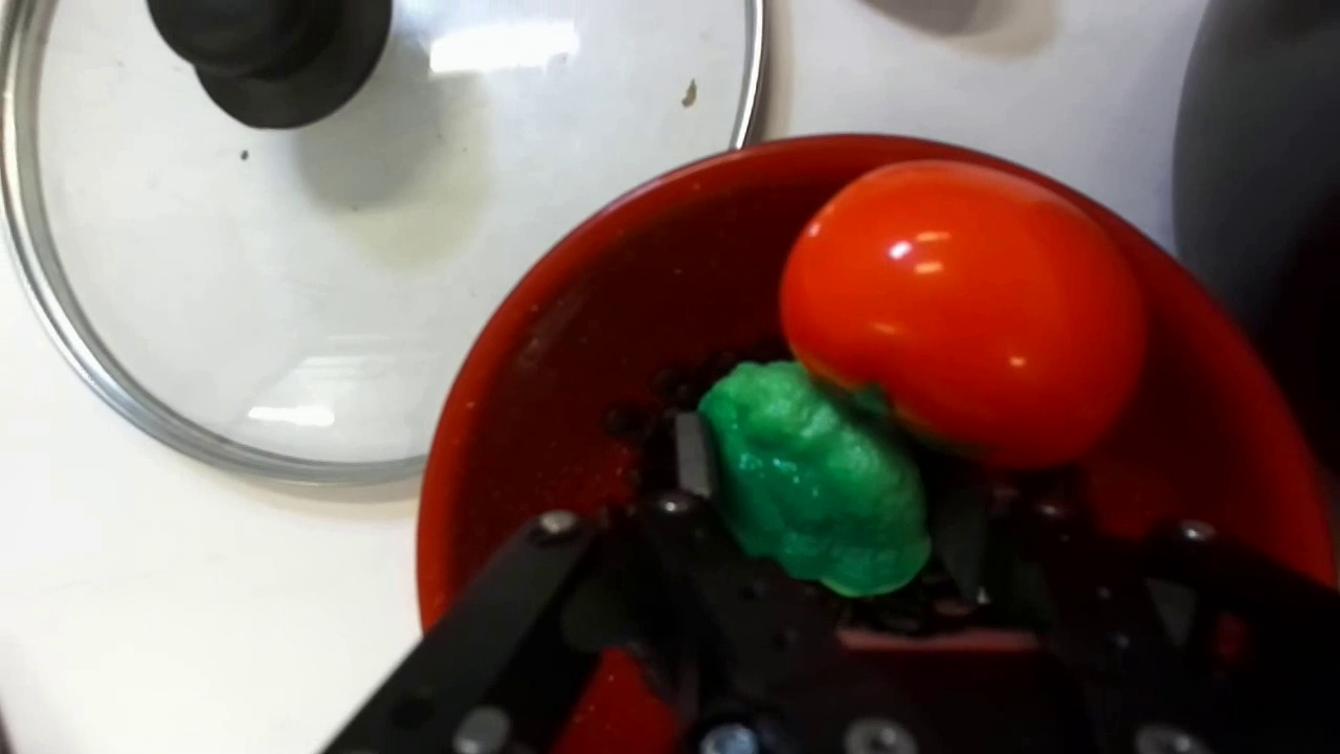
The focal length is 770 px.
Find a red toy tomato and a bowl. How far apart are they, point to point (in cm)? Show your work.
Red toy tomato: at (960, 291), depth ≈ 11.8 cm
Bowl: at (649, 294), depth ≈ 16.9 cm
Offset in the image plane ≈ 4.9 cm
Depth offset = 16.9 - 11.8 = 5.1 cm
Straight-line distance = sqrt(offset in the image plane^2 + depth offset^2) = sqrt(4.9^2 + 5.1^2) = 7.1 cm
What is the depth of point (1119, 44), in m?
0.186
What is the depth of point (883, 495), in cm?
14.2
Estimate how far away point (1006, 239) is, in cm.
11.8
